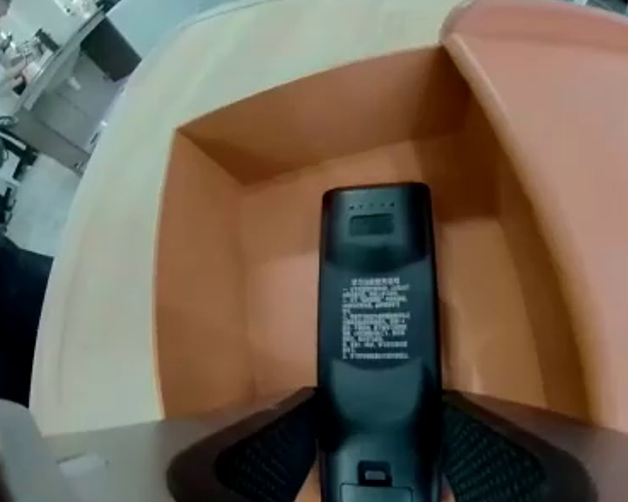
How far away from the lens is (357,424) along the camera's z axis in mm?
91

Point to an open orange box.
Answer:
(236, 205)

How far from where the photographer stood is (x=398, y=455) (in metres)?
0.082

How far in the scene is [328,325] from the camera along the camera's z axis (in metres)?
0.107

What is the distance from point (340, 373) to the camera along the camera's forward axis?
0.099 meters

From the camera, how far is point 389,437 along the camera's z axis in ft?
0.280

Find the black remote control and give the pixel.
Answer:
(376, 352)
